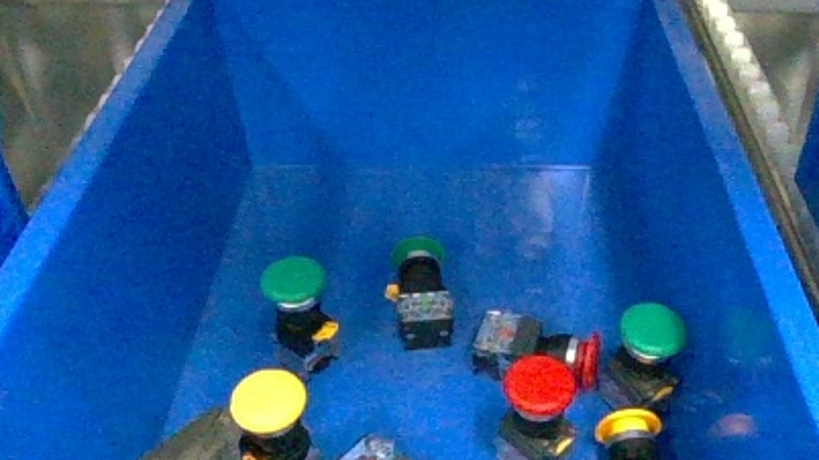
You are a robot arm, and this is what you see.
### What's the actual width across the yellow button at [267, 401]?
Roughly 3.9 cm.

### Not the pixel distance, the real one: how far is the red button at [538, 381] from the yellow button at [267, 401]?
Roughly 14.5 cm.

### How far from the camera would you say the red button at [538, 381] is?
Roughly 44.8 cm.

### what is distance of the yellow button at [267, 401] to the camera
Roughly 42.4 cm.

